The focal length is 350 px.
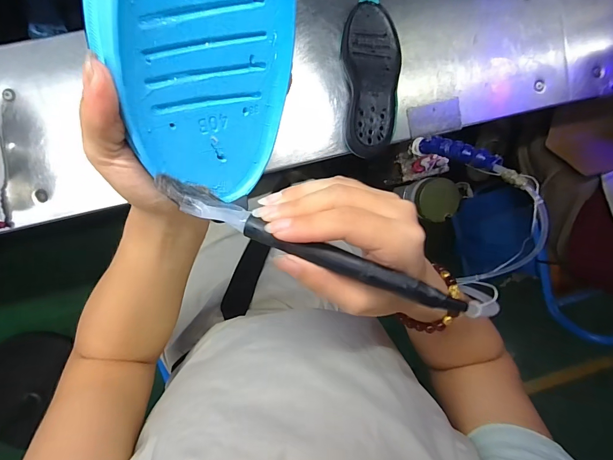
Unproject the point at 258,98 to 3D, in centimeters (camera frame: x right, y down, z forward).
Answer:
(-3.0, -8.0, 21.3)

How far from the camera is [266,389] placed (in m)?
0.217

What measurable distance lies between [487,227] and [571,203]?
1.548ft

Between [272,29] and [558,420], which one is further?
[558,420]

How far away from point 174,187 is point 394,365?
0.208 m

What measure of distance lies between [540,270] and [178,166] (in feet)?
3.212

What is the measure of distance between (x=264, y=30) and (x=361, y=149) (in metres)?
0.337

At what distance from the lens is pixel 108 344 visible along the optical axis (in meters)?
0.272

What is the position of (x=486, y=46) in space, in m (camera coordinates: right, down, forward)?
(0.280, -0.285, 0.548)

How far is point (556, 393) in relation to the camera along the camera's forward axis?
1434mm

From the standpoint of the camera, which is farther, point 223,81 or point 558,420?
point 558,420

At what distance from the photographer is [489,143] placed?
1327 mm

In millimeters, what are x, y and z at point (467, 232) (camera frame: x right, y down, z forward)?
(589, 9, 1268)

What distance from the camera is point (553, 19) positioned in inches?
22.42

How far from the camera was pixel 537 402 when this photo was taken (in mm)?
1499

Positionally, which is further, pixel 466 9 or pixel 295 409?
pixel 466 9

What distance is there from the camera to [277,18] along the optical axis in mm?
193

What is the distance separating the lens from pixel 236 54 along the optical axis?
19.4cm

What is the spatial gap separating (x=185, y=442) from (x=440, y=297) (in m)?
0.161

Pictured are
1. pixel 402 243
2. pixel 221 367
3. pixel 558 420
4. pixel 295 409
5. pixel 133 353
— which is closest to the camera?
pixel 402 243

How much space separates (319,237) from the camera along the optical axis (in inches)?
6.93

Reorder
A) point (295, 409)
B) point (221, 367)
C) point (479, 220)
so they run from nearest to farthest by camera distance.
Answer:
point (295, 409), point (221, 367), point (479, 220)

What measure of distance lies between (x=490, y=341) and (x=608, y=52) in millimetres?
601
